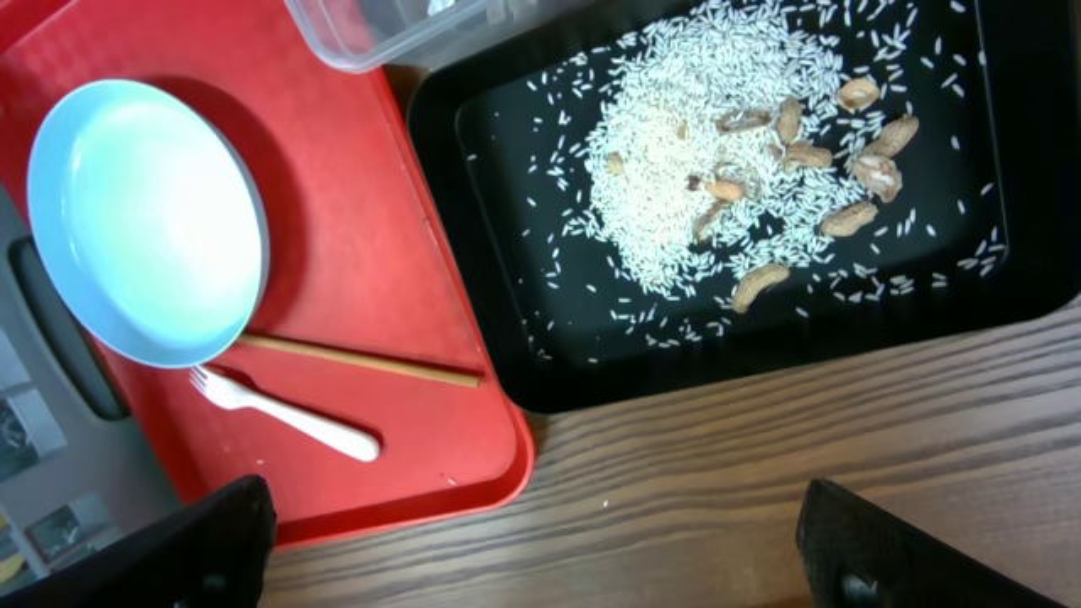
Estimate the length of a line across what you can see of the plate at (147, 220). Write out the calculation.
Real size: about 18.5 cm
Edges: (81, 89), (214, 355)
Size in pixels = sqrt((214 - 81)^2 + (355 - 89)^2) = 297 px
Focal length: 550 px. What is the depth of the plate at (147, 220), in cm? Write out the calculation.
Depth = focal length * real size / size in pixels = 550 * 18.5 / 297 = 34.3 cm
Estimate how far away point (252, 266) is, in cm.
35.9
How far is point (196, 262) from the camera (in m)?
0.37
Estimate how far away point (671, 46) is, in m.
0.27
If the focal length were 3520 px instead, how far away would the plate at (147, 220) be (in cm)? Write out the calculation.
Depth = focal length * real size / size in pixels = 3520 * 18.5 / 297 = 219.3 cm
